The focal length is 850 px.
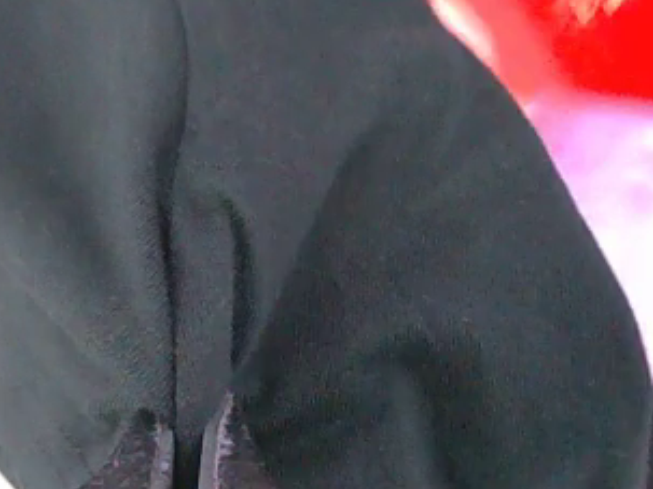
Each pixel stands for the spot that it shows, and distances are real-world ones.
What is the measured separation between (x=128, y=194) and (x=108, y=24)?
1.94 inches

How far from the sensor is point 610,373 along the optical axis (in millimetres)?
192

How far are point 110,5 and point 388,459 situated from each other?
119 mm

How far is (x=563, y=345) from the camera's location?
18.9 cm

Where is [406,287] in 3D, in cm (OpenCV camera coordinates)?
(1.6, 0.9, 18.2)

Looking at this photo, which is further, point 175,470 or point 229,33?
point 229,33

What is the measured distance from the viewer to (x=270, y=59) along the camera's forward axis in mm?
192

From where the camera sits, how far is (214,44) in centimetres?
18.9

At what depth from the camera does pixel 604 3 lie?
343 millimetres

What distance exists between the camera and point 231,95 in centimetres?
18.3

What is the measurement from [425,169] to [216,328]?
7.1 centimetres

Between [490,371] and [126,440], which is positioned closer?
[126,440]

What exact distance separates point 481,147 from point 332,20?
0.151 feet

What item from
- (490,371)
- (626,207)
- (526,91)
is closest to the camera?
(490,371)

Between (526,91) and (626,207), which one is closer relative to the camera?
(626,207)

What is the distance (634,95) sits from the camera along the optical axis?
1.166 ft

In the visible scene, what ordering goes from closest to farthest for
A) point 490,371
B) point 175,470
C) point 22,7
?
point 175,470 < point 490,371 < point 22,7

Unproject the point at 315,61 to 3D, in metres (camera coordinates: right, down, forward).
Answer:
(-0.003, -0.041, 0.195)

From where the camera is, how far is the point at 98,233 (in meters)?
0.167

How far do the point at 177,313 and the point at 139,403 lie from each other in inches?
0.70

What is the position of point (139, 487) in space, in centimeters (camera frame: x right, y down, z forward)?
(-2.2, 2.9, 9.6)

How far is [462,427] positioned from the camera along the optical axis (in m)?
0.176

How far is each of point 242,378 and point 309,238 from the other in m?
0.034
